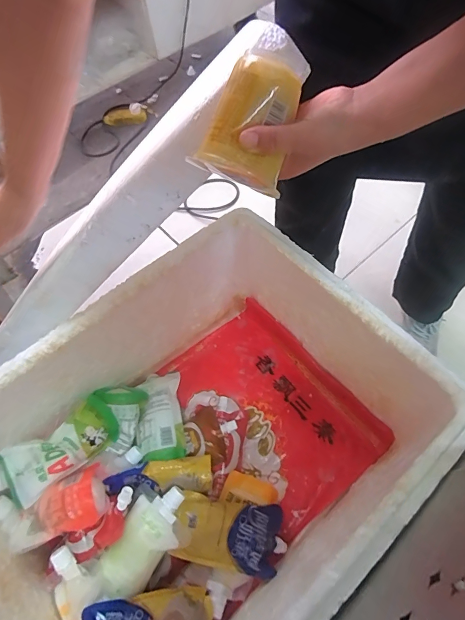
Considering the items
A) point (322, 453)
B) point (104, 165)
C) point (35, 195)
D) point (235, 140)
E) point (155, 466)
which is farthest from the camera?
point (104, 165)

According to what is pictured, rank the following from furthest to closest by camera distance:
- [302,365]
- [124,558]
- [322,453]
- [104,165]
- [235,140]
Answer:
[104,165]
[302,365]
[322,453]
[124,558]
[235,140]

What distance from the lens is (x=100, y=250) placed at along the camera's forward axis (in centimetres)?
45.3

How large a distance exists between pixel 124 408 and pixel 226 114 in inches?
19.03

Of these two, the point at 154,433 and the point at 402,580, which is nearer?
the point at 402,580

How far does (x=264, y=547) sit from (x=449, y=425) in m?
0.31

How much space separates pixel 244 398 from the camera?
2.360 feet

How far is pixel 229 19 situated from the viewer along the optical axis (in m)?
1.67

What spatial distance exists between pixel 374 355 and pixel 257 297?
0.832 feet

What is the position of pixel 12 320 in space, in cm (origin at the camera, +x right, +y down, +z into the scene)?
(-30.0, 1.5, 51.5)

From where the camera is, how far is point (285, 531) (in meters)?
0.60

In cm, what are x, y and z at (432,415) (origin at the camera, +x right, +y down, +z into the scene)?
(26.3, 13.9, 49.8)

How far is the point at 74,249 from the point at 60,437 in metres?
0.30

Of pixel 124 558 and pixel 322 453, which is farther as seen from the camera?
pixel 322 453

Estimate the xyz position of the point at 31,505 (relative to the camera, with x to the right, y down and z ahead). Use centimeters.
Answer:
(-29.1, 28.3, 54.7)

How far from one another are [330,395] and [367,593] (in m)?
0.38

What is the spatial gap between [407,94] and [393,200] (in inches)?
33.58

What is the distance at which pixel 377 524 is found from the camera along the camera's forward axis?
38.0cm

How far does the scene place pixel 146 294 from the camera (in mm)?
550

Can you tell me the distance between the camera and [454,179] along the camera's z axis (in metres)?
0.56

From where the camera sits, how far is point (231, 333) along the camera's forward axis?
0.78 meters

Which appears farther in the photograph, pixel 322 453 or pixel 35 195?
pixel 322 453

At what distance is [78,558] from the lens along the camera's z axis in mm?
529
